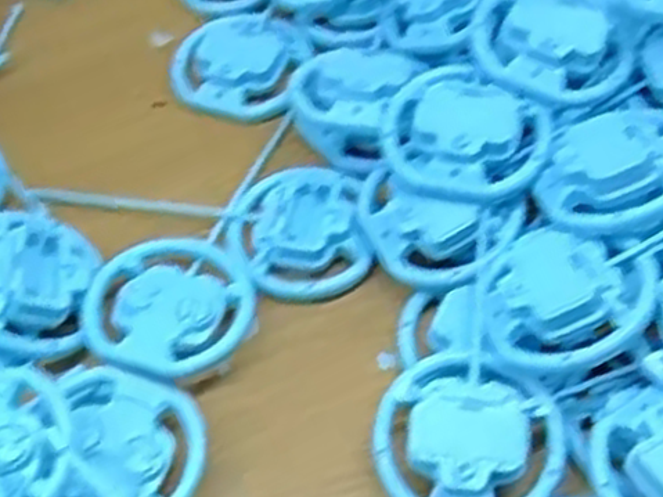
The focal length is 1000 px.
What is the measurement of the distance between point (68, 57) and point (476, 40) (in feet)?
2.835

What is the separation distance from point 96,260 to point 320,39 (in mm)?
267

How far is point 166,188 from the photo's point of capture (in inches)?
58.07

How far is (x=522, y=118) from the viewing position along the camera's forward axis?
0.647m

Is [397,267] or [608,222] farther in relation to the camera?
[397,267]

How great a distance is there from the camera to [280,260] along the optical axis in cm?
66.7

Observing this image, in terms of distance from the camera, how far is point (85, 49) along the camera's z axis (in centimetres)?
139.2

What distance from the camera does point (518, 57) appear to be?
0.655m

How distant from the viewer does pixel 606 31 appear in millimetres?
676

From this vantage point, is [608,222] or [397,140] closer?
[608,222]

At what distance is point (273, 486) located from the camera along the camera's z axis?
1.919 feet

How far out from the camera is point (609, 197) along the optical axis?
0.592 meters

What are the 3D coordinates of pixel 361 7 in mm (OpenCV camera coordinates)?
(24, -191, 806)

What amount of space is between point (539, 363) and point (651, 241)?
0.095 metres

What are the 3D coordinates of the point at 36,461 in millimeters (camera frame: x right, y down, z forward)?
(-160, 116, 536)

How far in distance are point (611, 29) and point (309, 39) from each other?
238mm

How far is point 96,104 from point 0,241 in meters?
0.806

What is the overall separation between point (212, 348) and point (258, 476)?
3.41 inches

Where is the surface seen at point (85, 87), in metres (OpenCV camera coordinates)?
(-0.344, -0.223, 1.400)

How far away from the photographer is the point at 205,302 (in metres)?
0.638
